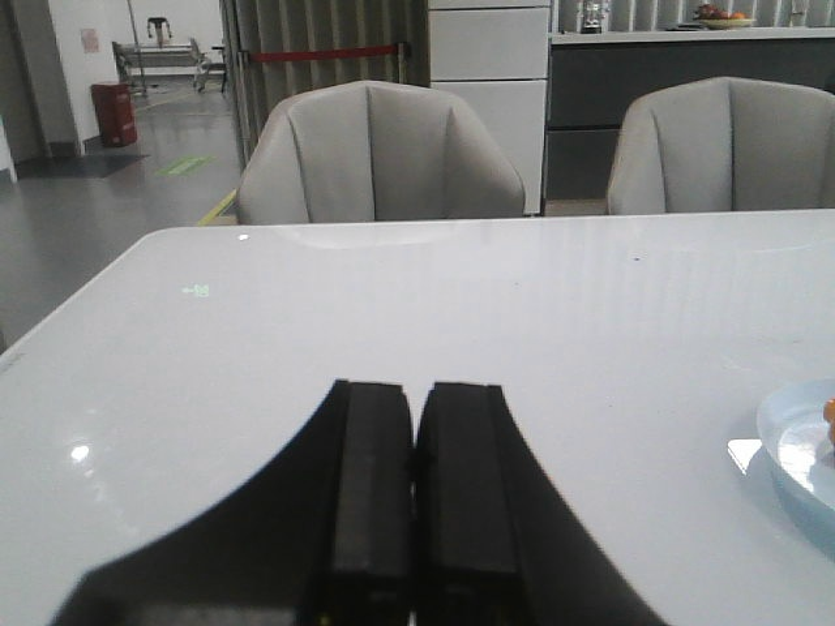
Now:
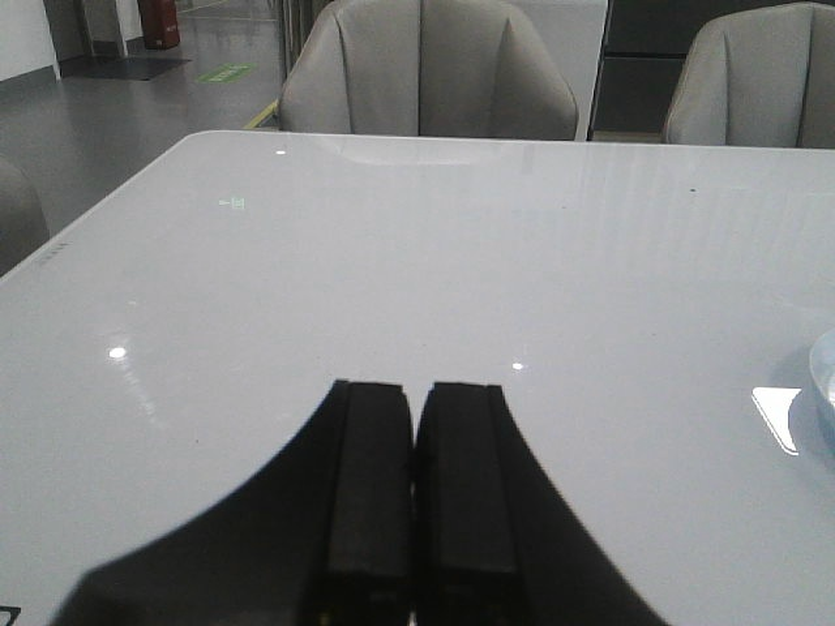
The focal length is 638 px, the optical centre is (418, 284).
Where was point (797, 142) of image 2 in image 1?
[732, 206]
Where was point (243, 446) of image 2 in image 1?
hidden
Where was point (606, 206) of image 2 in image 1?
[556, 279]
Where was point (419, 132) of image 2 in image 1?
[375, 217]
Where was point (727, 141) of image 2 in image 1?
[666, 208]
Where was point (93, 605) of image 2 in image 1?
on the gripper
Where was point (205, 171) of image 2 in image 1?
[164, 270]
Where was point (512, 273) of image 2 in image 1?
[470, 351]
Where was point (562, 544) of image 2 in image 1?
on the gripper
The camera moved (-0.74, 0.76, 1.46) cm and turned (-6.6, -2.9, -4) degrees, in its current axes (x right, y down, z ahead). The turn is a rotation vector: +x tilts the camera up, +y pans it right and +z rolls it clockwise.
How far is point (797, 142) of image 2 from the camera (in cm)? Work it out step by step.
Same point in image 1: (732, 206)
Lens distortion: small
Without the rotation = (732, 206) rotated by (6.6, 2.9, 4) degrees = (787, 151)
Shift in x = 787 - 797 = -10 px
Pixels from centre = 787 - 418 = 369 px
Depth = (focal length · move right - pixels from centre · move ahead) / shift = (638 · (-0.74) - 369 · 1.46) / (-10) = (-472.12 - 538.74) / (-10) = -1010.86 / (-10) = 101.1 cm
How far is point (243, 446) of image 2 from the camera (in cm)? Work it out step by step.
Same point in image 1: hidden, so can't triangulate
Depth ≈ 34.3 cm
